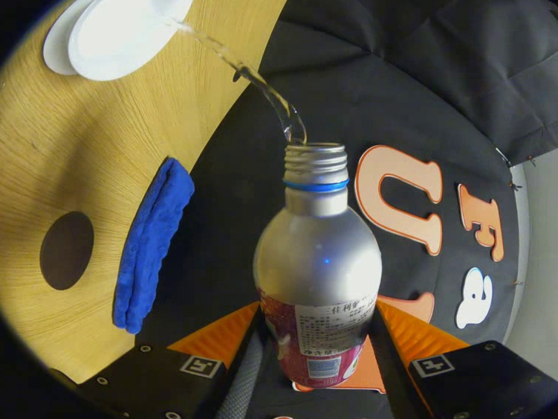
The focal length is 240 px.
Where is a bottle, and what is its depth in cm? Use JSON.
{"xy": [318, 265], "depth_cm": 8.8}
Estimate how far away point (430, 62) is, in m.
0.78
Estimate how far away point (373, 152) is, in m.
0.71
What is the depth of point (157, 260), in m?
0.37
